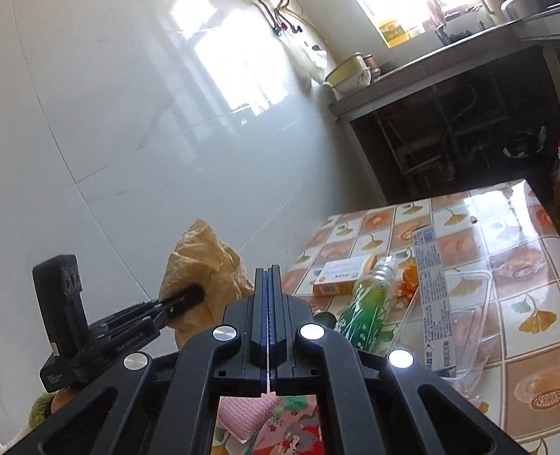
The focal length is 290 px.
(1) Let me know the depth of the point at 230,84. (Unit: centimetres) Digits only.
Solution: 72.9
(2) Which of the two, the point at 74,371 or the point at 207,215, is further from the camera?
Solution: point at 207,215
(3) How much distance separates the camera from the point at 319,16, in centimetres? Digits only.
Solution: 142.3
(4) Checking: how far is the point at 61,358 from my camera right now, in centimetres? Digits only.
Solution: 15.3
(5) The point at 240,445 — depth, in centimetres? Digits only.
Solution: 29.5
